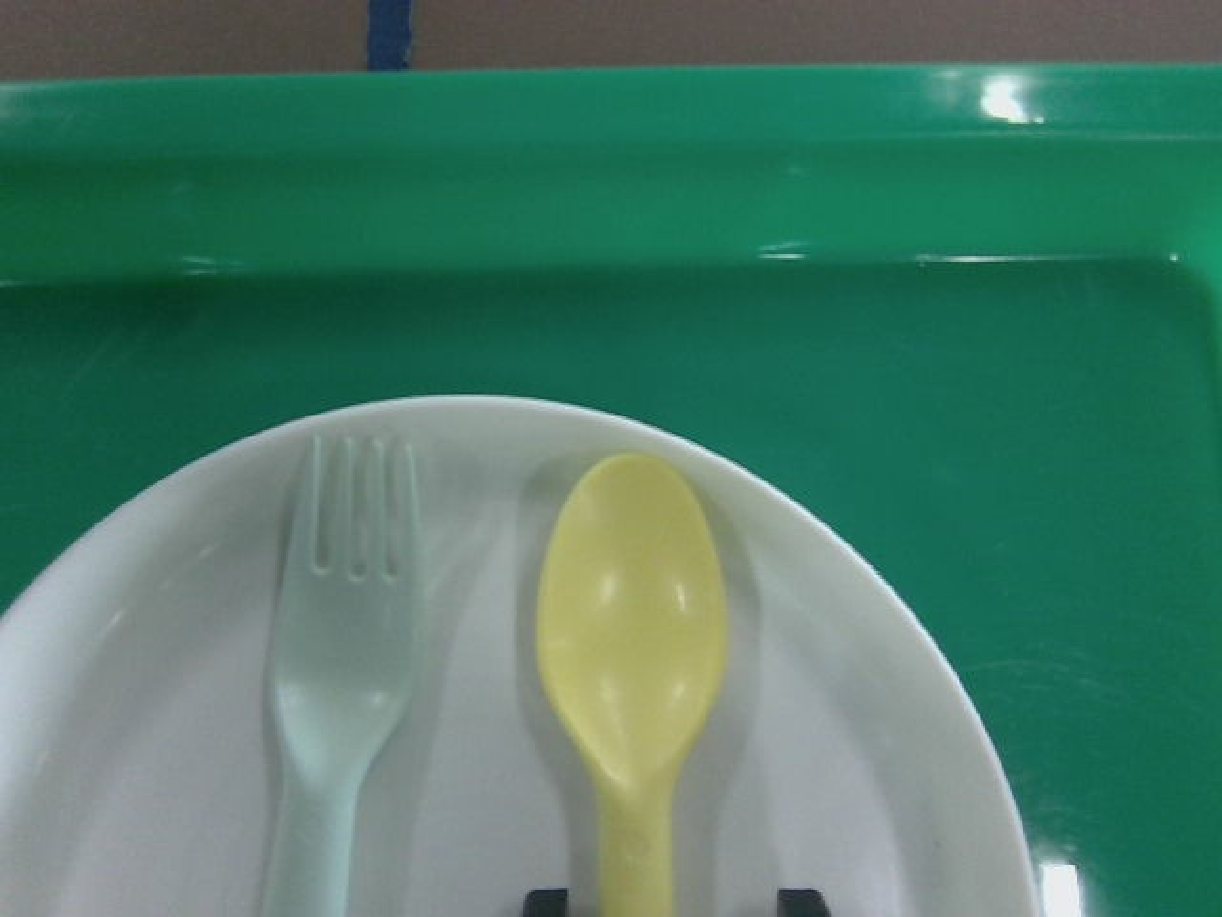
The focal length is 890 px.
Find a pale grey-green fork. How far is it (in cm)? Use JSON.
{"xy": [344, 650], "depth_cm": 15.8}
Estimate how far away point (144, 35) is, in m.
0.183
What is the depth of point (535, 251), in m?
0.171
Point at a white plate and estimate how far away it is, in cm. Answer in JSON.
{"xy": [153, 765], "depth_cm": 15.8}
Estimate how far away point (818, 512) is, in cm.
17.2
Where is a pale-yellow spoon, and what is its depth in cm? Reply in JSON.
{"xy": [632, 631], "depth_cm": 15.5}
